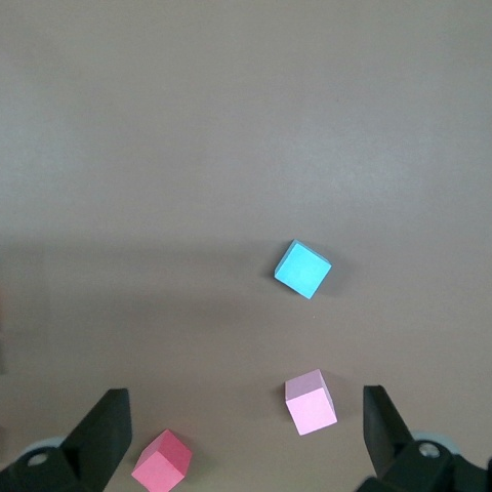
Is the teal-blue foam cube located at x=302, y=269 over 1 inch wide? Reply YES or NO.
Answer: YES
Is the pink cube located at x=309, y=402 narrower than 1 inch or not? Reply YES or NO.
Answer: NO
Toward the pink cube located at x=309, y=402 in the image: is the teal-blue foam cube located at x=302, y=269 moved up or down?
Answer: Down
